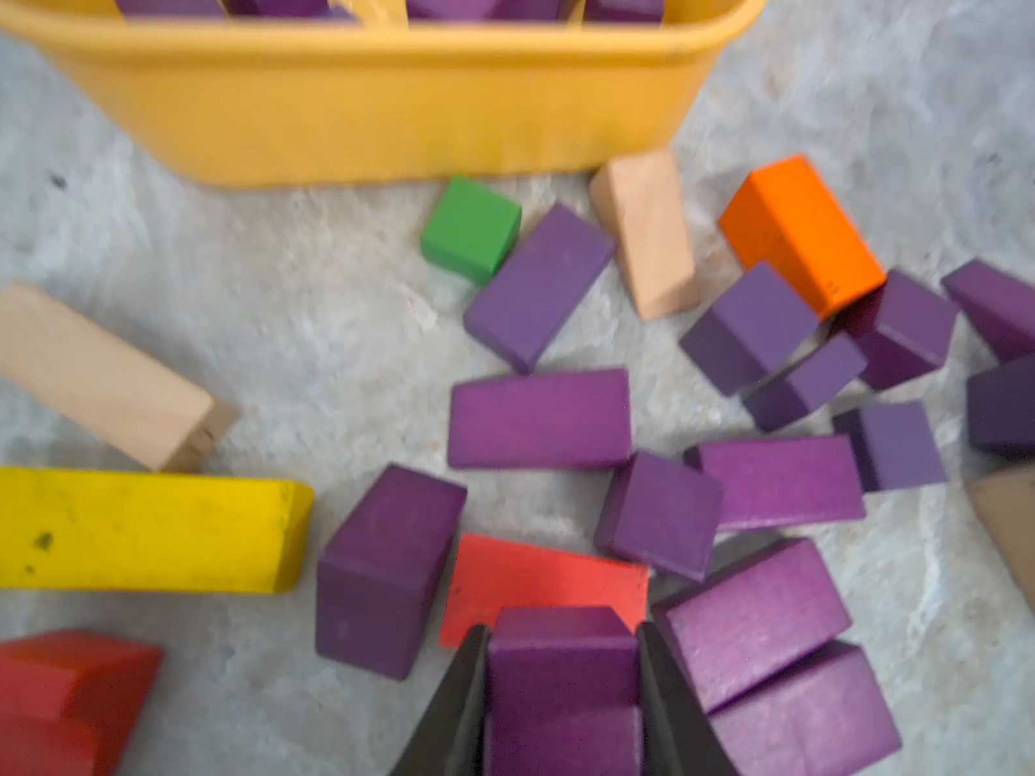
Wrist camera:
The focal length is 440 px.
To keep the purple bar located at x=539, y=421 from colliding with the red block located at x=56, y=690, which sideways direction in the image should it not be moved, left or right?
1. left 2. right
1.
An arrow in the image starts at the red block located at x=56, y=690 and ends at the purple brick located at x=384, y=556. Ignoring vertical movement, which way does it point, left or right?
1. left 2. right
2.
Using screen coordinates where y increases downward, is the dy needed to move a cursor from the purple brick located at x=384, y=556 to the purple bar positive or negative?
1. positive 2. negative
2.
